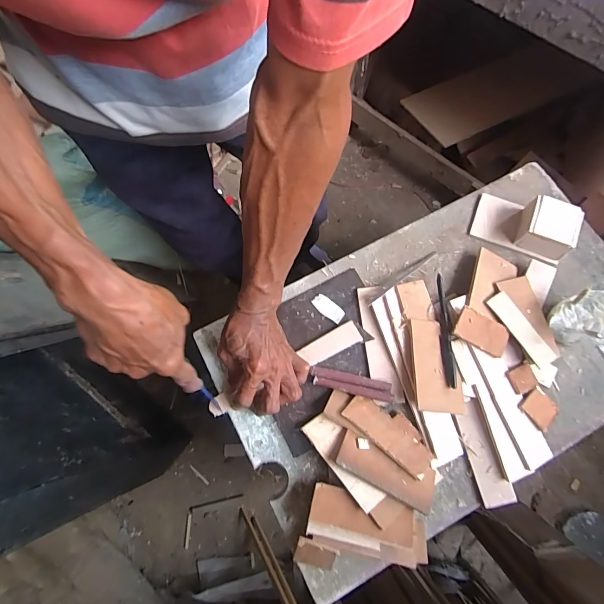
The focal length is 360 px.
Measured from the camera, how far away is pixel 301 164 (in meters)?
0.286

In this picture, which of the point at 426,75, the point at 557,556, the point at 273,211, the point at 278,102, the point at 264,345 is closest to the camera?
the point at 278,102

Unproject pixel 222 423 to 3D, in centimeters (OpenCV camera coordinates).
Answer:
(-21.5, 32.7, 98.2)

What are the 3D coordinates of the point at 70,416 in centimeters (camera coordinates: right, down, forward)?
(-37.4, 18.6, 58.8)

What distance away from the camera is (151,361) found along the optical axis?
12.21 inches

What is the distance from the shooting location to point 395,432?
1.418ft

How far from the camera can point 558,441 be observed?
446mm

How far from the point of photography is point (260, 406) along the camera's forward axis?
1.403 ft

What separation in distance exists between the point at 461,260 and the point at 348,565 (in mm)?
409

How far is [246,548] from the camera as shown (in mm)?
882

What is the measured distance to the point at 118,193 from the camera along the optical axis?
0.521m

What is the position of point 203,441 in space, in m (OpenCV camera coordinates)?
(-0.259, 0.370, 0.962)

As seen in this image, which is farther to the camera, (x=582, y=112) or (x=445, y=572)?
(x=582, y=112)

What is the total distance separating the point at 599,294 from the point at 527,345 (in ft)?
0.350

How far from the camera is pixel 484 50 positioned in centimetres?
110.7

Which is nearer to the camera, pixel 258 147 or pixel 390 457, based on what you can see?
pixel 258 147

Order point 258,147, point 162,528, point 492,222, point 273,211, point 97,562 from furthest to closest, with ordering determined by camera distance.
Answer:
point 162,528, point 97,562, point 492,222, point 273,211, point 258,147

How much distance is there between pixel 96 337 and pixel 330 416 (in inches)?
10.47

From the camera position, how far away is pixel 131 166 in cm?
50.2

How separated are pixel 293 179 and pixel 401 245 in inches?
10.70

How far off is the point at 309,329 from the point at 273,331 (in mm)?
69

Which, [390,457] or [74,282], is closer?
[74,282]

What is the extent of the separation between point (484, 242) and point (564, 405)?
236mm
